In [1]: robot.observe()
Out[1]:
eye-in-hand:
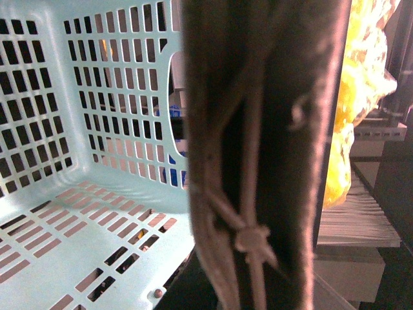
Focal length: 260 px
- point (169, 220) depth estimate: 0.276 metres
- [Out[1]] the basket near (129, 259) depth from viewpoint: 0.236 metres
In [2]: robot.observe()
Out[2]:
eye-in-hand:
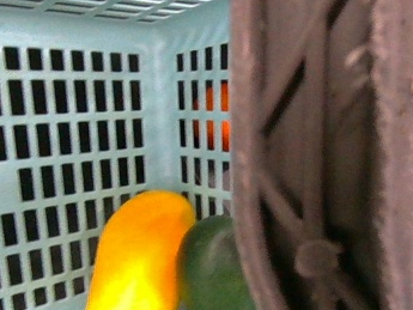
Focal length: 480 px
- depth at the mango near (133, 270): 0.285 metres
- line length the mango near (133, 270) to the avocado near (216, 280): 0.053 metres
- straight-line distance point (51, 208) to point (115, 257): 0.062 metres
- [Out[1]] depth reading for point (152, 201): 0.303 metres
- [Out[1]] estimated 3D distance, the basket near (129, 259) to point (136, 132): 0.143 metres
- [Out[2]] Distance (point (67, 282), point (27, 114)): 0.111 metres
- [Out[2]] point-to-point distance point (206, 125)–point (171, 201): 0.055 metres
